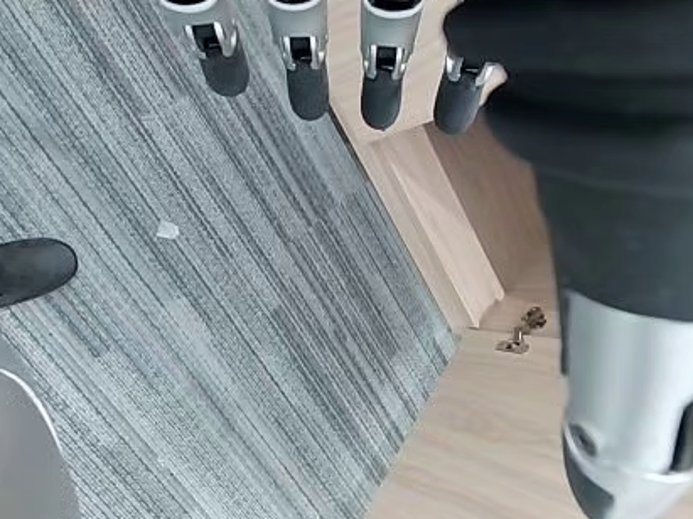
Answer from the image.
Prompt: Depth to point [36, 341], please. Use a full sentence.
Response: From the viewpoint of this photo, point [36, 341] is 23.4 in away.

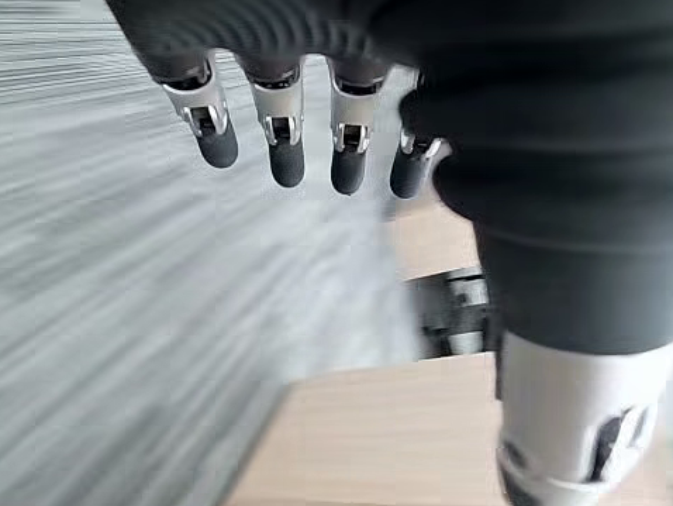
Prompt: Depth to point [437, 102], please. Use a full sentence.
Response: From the viewpoint of this photo, point [437, 102] is 2.6 in away.

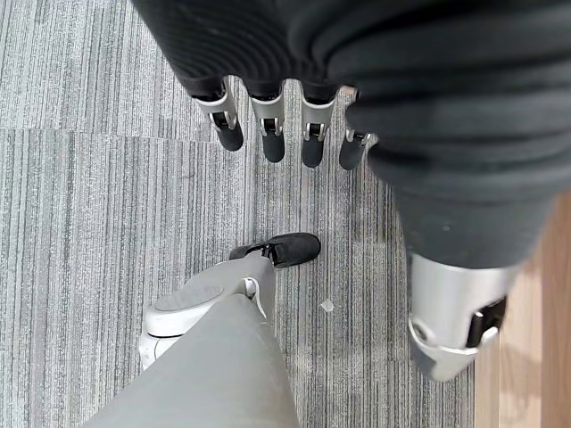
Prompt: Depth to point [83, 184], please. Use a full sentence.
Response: From the viewpoint of this photo, point [83, 184] is 21.4 in away.

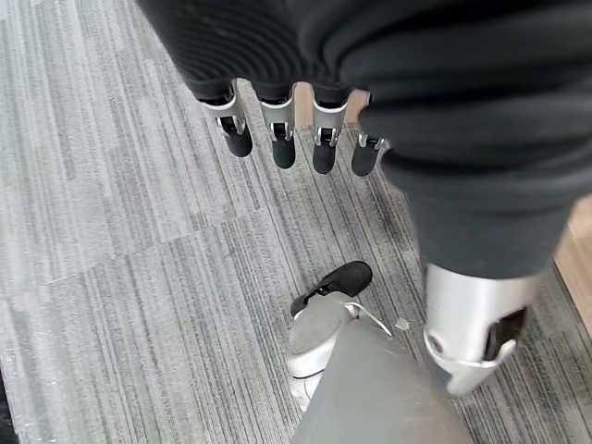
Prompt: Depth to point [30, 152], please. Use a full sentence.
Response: From the viewpoint of this photo, point [30, 152] is 27.0 in away.

